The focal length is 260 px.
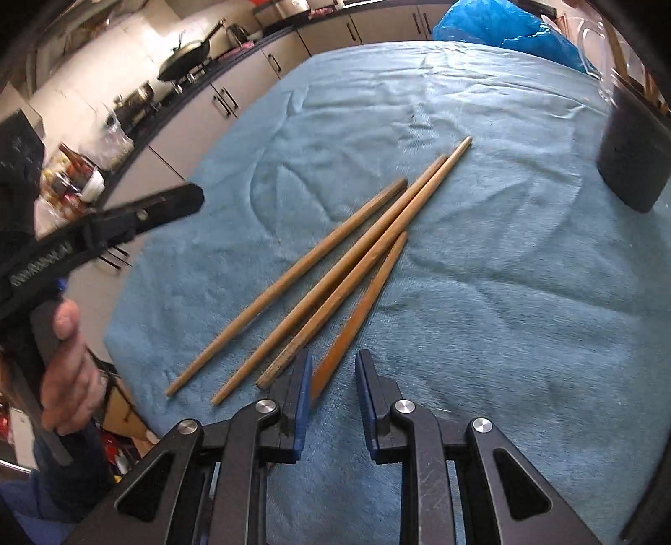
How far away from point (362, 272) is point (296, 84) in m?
0.401

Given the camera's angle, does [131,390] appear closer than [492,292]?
No

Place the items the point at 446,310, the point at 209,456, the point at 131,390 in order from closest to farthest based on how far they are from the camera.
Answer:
the point at 209,456
the point at 446,310
the point at 131,390

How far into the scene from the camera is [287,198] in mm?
204

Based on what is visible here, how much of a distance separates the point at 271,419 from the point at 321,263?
0.358 ft

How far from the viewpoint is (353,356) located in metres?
0.133

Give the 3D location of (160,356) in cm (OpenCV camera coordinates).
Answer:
(-14.9, 5.8, 18.4)

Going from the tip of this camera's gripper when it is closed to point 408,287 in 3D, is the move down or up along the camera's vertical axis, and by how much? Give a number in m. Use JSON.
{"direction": "up", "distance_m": 0.038}

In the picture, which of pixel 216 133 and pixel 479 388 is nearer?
pixel 479 388

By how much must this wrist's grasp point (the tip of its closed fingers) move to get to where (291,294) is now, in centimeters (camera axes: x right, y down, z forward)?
(-2.6, -3.4, 3.4)

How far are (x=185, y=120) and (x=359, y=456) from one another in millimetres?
1118

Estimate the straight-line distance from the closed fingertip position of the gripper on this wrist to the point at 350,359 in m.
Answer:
0.010

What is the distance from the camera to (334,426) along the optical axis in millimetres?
120

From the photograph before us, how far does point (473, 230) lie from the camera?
0.136 metres

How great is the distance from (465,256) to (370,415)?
0.340 ft

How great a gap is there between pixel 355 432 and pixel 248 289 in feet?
0.391

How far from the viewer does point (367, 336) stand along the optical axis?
13.5cm

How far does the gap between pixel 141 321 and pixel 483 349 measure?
29.5cm

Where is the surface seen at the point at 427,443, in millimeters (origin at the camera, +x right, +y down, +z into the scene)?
(28, 43, 60)

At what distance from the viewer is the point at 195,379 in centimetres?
16.0

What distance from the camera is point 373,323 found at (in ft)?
0.450

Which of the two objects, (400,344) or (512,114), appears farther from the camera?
(512,114)

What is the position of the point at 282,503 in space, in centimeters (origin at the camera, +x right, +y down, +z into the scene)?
(-2.7, 11.8, 10.4)

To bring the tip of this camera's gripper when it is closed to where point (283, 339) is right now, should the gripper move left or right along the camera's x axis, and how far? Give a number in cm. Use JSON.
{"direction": "left", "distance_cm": 2.9}

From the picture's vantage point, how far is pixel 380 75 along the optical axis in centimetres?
25.7

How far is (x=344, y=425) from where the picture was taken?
0.118 m

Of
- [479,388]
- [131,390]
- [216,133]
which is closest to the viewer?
[479,388]
